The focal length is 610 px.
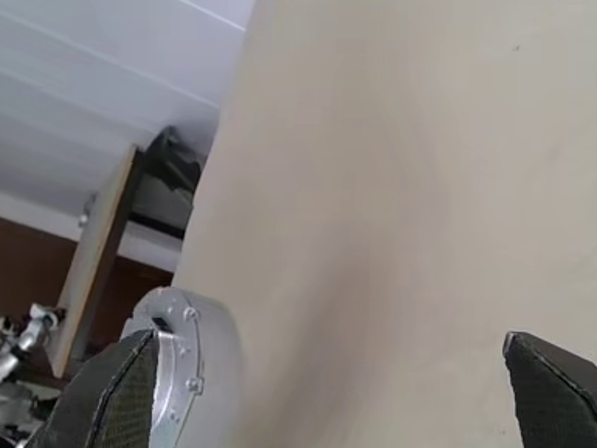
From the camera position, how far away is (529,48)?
0.277 metres

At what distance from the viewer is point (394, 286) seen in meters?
0.302

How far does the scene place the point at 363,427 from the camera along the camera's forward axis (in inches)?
11.13

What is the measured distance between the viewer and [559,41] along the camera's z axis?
26.2 centimetres

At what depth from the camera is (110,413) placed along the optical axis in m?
0.079

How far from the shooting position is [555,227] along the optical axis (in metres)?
0.225

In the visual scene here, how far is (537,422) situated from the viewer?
94 millimetres

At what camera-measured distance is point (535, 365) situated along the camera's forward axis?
0.311 ft

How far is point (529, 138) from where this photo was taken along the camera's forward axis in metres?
0.255

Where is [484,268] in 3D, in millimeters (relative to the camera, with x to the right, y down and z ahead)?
(75, 18, 250)
